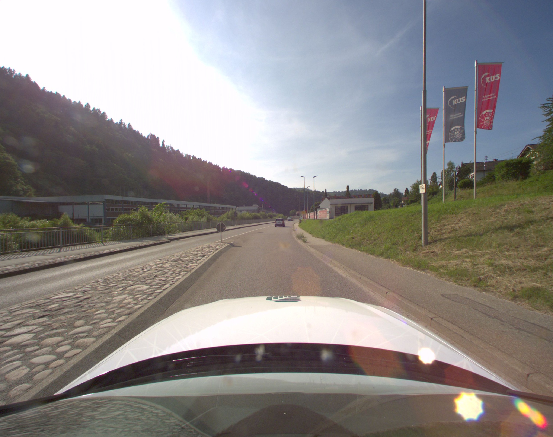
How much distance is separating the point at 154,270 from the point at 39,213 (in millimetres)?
97874

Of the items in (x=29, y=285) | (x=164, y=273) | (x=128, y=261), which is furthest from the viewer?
(x=128, y=261)

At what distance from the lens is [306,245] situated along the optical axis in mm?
10959

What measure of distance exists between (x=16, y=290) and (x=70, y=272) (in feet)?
6.30

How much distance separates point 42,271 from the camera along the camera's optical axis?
304 inches

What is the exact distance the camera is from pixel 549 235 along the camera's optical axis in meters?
4.07

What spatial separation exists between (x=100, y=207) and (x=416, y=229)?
278 ft

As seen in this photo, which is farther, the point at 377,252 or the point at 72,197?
the point at 72,197

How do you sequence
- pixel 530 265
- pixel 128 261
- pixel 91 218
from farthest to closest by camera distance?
pixel 91 218 > pixel 128 261 > pixel 530 265

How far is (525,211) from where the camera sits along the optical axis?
16.9 feet

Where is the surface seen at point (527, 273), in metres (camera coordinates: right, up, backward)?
(4.24, -0.95, -3.55)

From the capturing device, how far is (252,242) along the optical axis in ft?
46.7

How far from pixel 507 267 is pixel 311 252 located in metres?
6.23

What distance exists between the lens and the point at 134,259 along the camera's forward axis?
9432 mm

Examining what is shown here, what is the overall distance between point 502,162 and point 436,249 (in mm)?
58913

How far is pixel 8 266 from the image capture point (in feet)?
26.5

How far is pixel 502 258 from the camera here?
13.5 feet

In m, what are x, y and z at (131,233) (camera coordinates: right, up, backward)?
(-12.35, -1.35, -17.23)

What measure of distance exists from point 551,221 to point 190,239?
19.9 metres

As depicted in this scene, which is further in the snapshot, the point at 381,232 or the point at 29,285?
the point at 381,232

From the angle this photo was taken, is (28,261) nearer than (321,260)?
No

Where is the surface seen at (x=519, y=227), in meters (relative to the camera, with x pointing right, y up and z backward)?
(5.59, -0.23, -4.84)

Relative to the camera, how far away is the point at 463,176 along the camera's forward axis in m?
62.0
